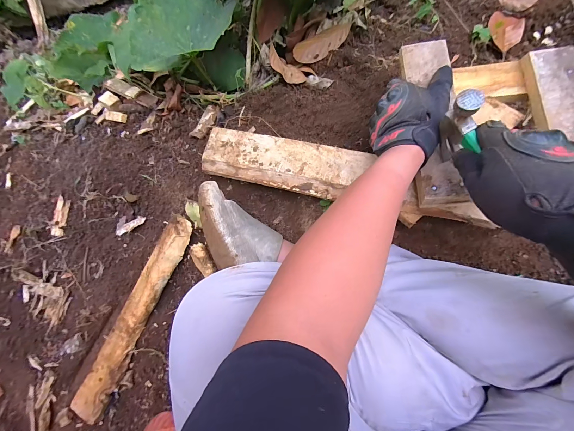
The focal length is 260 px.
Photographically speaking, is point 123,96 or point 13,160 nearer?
point 123,96

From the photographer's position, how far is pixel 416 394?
28.0 cm

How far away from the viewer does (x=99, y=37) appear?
809 mm

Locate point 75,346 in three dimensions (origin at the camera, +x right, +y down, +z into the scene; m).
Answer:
(-0.439, 0.271, 0.537)

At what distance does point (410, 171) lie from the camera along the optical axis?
0.984 ft

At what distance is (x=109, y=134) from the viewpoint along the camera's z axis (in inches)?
25.25

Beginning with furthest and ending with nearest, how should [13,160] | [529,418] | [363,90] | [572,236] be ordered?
[13,160] → [363,90] → [529,418] → [572,236]

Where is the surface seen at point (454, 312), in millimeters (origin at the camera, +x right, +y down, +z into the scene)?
(201, 117, 313)

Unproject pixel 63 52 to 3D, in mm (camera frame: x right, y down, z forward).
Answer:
(-663, -484, 768)

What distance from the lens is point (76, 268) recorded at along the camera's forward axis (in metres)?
0.56

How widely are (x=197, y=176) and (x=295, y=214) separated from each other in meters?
0.22

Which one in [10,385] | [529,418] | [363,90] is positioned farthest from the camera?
[10,385]

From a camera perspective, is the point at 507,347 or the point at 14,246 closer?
the point at 507,347

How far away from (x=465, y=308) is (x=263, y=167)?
347 millimetres

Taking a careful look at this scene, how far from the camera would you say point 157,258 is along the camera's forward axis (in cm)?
47.9

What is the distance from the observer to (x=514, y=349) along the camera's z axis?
0.916 ft

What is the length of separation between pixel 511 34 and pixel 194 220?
81.7cm

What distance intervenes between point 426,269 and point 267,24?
536mm

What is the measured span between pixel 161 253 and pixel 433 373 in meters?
0.45

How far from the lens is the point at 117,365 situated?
1.648 feet

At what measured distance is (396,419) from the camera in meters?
0.27

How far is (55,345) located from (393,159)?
0.75 metres
